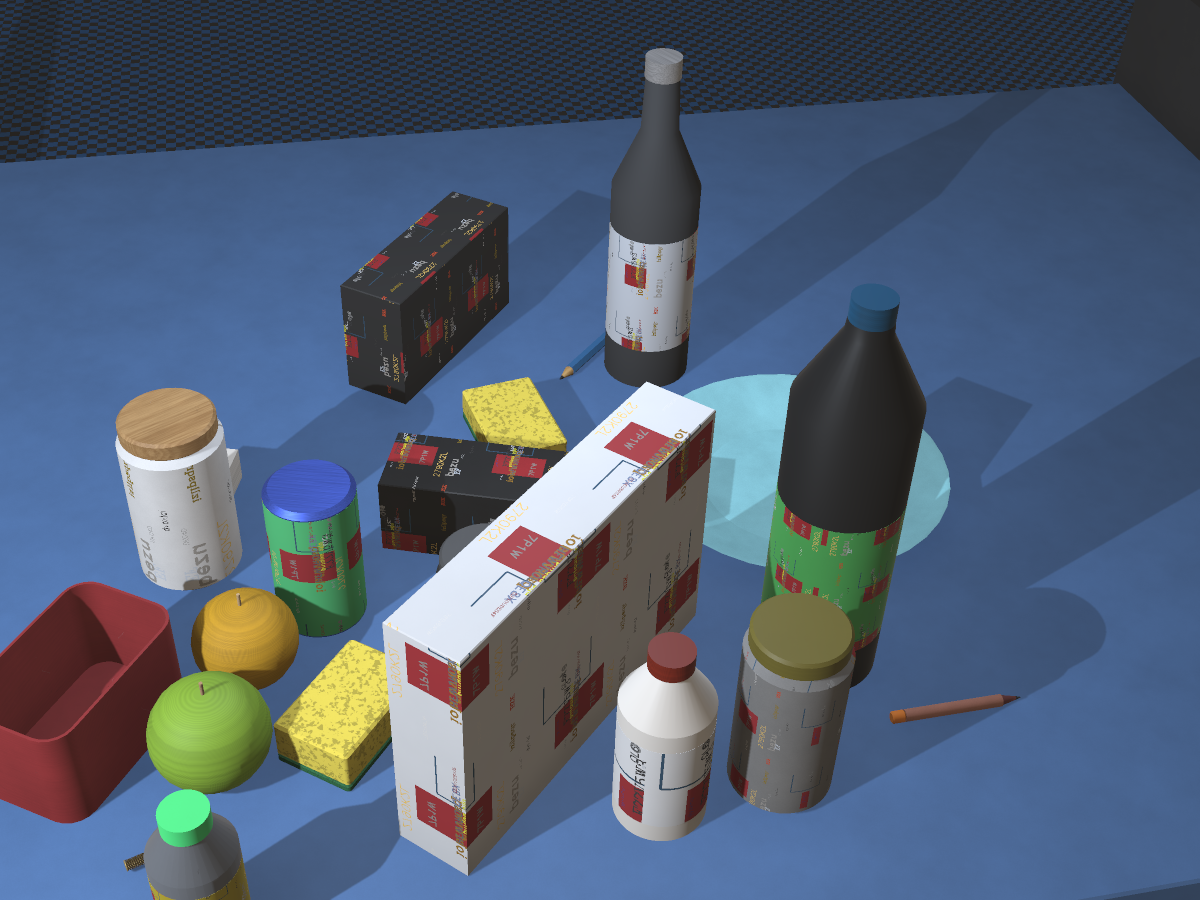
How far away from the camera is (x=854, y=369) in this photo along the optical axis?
37.31 inches

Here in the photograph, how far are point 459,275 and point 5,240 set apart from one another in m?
0.51

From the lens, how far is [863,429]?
953 mm

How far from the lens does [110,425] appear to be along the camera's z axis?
1.31 meters

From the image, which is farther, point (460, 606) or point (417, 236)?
point (417, 236)

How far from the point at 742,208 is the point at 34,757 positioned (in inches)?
37.65

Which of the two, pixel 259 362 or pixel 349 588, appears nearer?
pixel 349 588

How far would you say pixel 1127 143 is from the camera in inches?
69.87

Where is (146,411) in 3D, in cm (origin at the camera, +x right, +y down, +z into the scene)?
(-32.5, -2.8, 109.9)

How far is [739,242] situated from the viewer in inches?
62.13

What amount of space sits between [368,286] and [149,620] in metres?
0.38

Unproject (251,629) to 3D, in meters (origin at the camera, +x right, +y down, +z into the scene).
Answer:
(-0.238, 0.123, 1.046)

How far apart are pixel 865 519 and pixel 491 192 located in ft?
2.55

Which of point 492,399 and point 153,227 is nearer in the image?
point 492,399

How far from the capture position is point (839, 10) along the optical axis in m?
3.62

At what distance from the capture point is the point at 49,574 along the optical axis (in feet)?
3.84

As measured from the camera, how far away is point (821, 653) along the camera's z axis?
934 millimetres

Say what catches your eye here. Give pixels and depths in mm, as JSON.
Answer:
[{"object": "bottle", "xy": [194, 852], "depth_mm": 864}]
